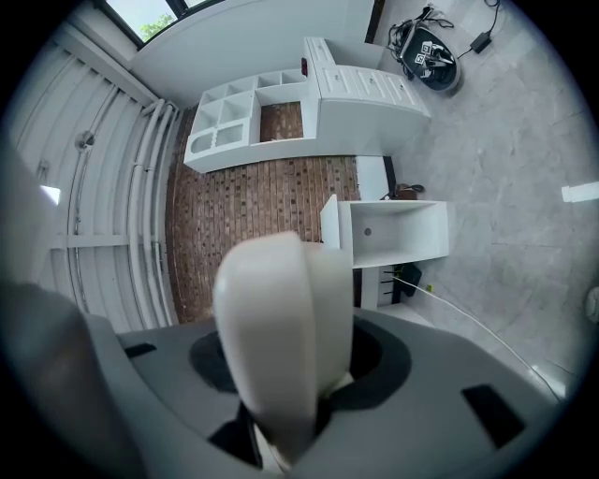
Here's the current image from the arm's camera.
The distance from the camera to pixel (256,112) is 102.0 centimetres.
From the look of it, pixel (324,181) is 118.4 centimetres from the camera.
The distance between the lens and pixel (351,158) is 116.8 centimetres.
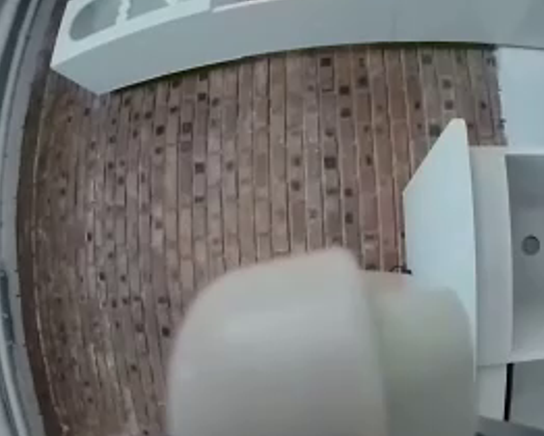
The distance from the camera to pixel (115,403) is 116.3 centimetres.
From the look of it, pixel (237,173) is 109.1 centimetres from the camera.
The distance between the lens and pixel (439,7) is 73.4 centimetres.
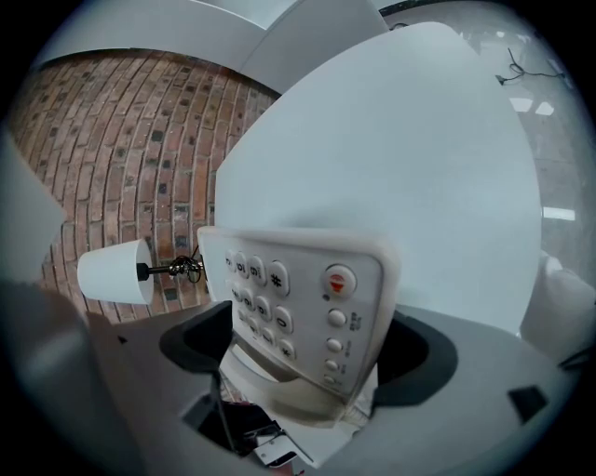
The distance from the camera to pixel (238,142) is 26.8 centimetres.
From the look of it, pixel (420,201) is 7.2 centimetres from the camera.
The distance between the lens and pixel (370,192) is 9.6 centimetres.
